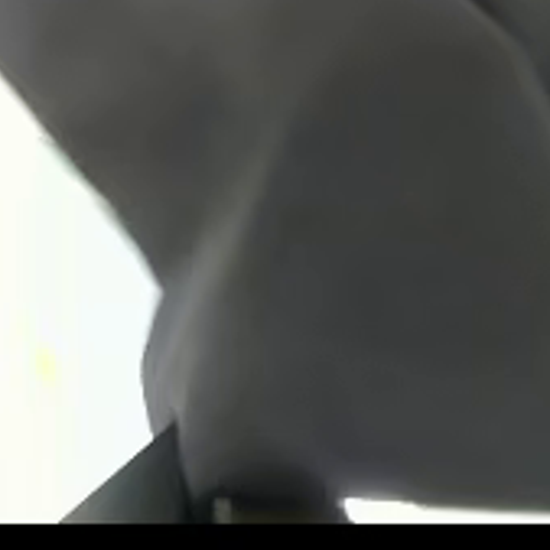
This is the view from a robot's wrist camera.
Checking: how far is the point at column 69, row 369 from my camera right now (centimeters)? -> 43.3
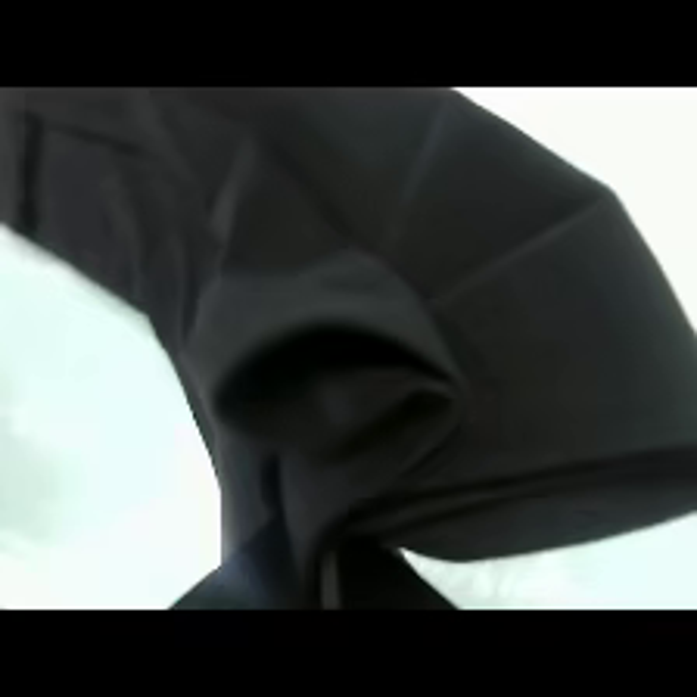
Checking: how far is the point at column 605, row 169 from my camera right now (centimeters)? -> 28.3
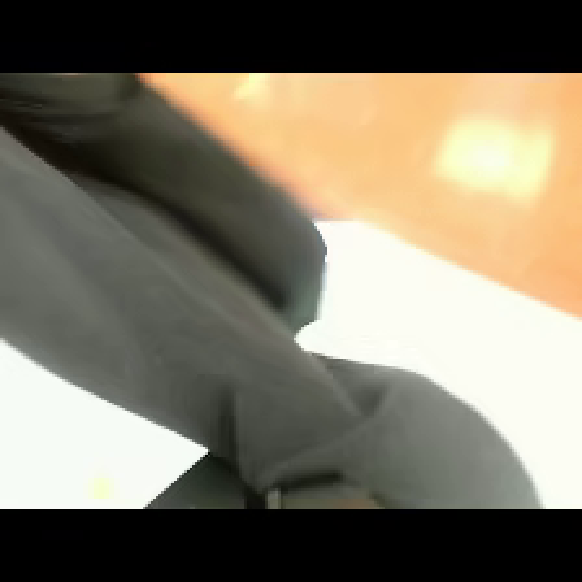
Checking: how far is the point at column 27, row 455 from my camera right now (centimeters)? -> 77.0
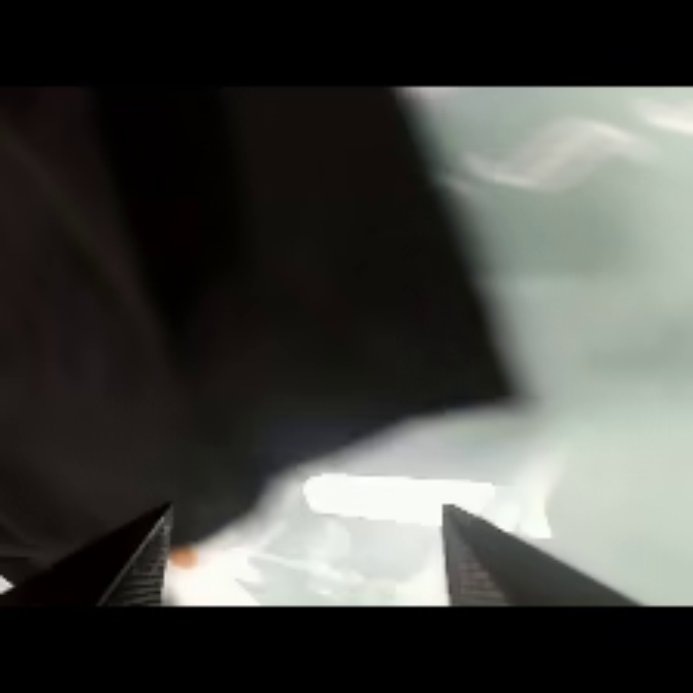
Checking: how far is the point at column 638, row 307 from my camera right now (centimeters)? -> 14.7
